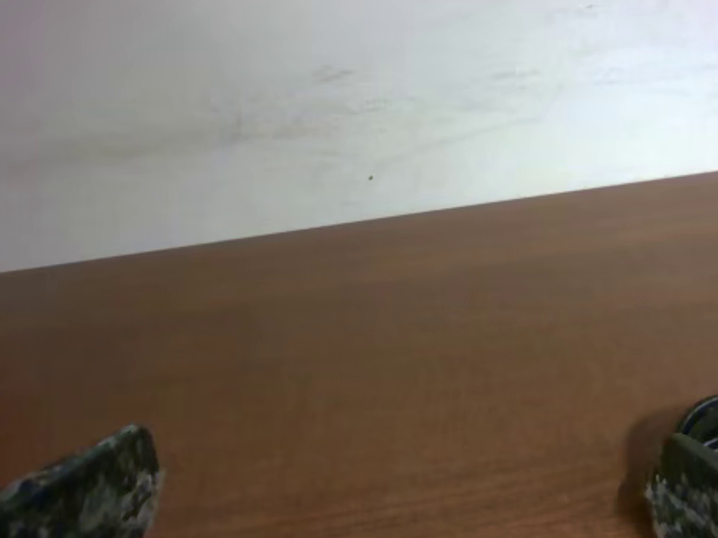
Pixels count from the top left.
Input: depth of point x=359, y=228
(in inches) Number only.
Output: 24.3
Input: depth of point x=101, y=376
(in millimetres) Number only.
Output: 445
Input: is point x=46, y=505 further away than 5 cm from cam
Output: yes
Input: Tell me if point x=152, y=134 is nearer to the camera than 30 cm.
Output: no
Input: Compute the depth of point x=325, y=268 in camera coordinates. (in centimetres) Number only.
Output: 54.1
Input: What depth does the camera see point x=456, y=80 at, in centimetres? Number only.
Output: 55.0
